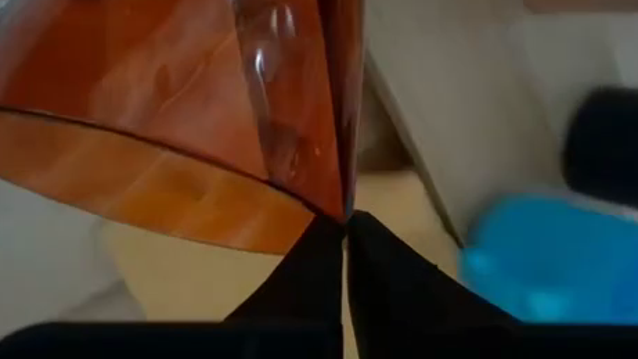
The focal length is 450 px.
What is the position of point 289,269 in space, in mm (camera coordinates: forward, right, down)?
(74, -5, 15)

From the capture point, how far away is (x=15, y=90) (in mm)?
80

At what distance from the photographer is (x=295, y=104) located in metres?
0.089

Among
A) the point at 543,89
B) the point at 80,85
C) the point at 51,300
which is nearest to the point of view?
the point at 80,85

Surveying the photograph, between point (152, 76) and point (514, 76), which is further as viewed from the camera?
point (514, 76)

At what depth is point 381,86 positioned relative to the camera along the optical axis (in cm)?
26.2

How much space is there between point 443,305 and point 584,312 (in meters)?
0.216

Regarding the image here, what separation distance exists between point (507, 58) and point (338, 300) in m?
0.289

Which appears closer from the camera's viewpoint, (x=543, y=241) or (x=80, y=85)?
(x=80, y=85)

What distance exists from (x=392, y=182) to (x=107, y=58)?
226mm

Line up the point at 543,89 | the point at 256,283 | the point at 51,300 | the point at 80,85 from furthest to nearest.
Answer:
the point at 543,89, the point at 256,283, the point at 51,300, the point at 80,85

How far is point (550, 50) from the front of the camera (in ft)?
1.079

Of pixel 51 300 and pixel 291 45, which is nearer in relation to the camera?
pixel 291 45

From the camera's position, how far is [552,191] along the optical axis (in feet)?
1.224

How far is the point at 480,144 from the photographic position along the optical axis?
0.311m

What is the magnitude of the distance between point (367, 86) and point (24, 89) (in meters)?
0.205

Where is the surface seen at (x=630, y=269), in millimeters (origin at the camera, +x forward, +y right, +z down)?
(246, 167, 48)

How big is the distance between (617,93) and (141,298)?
35.2cm

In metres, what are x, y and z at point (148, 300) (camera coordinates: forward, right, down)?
(0.256, -0.097, 0.069)

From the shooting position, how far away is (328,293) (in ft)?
0.221

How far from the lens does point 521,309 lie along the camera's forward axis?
0.822 feet

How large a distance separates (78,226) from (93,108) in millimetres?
185

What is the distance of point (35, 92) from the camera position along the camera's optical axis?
8.0cm
